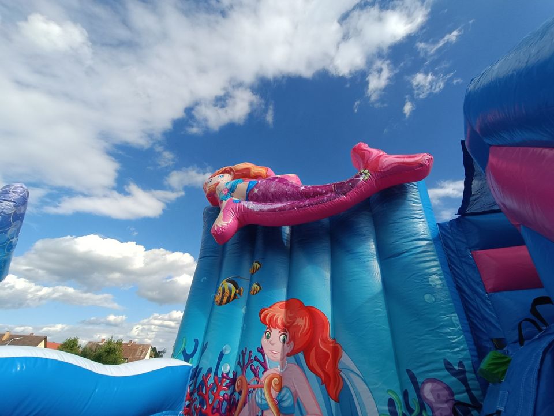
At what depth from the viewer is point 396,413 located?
1.57m

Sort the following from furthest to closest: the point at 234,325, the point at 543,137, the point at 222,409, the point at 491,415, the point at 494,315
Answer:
1. the point at 234,325
2. the point at 222,409
3. the point at 494,315
4. the point at 491,415
5. the point at 543,137

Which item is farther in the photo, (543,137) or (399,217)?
(399,217)

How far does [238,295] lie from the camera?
248 centimetres

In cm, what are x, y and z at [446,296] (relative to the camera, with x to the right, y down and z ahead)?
(100, 52, 175)

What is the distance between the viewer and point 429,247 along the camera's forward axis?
6.39ft

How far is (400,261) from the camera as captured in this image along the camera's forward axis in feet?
6.50

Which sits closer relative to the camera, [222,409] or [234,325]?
[222,409]

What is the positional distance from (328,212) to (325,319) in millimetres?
803

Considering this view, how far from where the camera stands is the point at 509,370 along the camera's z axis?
1.11 m

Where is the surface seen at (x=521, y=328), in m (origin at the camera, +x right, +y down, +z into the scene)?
(1.23, 0.60, 1.49)

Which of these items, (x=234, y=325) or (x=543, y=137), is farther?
(x=234, y=325)

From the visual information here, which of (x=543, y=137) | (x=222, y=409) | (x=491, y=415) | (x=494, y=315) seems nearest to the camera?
(x=543, y=137)

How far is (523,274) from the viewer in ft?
5.24

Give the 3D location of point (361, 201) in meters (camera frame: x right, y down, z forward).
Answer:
(0.68, -0.06, 2.37)

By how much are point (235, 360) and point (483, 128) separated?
2.05 meters

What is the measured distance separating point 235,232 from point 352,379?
1549mm

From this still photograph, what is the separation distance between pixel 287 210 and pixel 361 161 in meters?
0.79

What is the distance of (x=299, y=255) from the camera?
249 centimetres

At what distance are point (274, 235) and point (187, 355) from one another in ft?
3.94

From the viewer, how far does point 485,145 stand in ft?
4.09

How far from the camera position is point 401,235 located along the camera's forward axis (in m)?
2.07

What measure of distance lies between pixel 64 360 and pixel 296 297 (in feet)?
4.80
